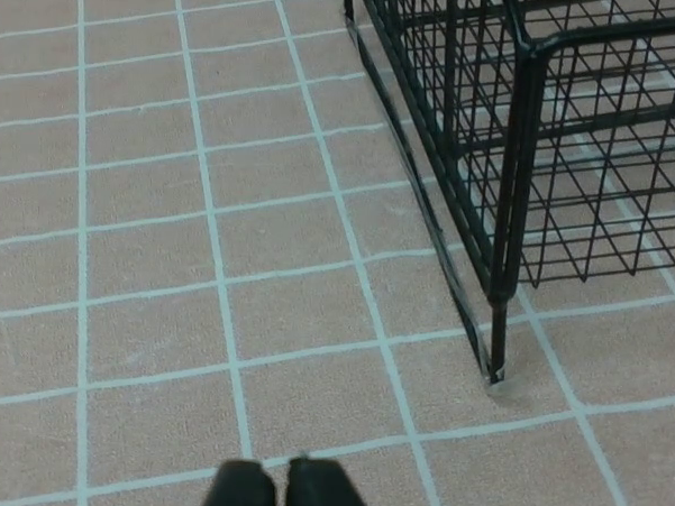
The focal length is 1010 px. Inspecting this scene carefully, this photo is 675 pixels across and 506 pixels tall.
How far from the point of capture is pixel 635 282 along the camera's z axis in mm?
359

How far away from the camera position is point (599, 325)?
343mm

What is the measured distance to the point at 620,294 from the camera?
0.355 metres

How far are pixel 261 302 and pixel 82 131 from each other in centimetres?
13.8

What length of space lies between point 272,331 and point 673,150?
0.181 meters

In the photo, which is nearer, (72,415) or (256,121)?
(72,415)

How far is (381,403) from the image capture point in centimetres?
31.9

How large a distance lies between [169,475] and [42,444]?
0.043 metres

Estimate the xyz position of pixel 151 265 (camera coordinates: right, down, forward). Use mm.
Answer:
(-69, 5, 372)

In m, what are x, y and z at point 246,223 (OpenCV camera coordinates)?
(-0.035, -0.011, 0.388)

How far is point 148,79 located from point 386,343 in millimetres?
199

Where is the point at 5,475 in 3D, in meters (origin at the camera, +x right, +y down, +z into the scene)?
(-0.101, 0.068, 0.300)

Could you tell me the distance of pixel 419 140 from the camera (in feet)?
1.395

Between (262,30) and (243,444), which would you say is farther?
(262,30)

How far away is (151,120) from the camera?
0.443 m

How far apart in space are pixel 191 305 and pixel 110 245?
0.049 m

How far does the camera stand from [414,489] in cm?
29.5

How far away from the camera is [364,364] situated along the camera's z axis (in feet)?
1.089

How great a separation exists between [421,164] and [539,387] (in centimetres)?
12.3

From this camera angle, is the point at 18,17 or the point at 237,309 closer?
the point at 237,309

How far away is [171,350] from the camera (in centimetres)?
33.9
